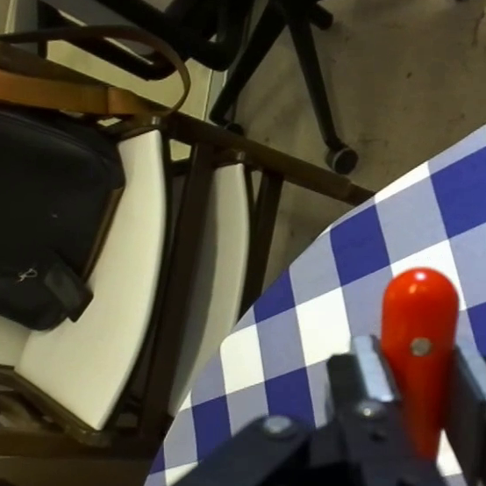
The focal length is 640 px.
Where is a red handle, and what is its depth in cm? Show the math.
Location: (420, 296)
Opposite edges: (386, 359), (450, 366)
Size in pixels = sqrt((450 - 386)^2 + (366 - 359)^2) = 64 px
Real size: about 1.6 cm
Depth = focal length * real size / size in pixels = 640 * 1.6 / 64 = 16.0 cm
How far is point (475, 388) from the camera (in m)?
0.141
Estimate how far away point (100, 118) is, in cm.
98.3
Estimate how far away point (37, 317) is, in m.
1.083
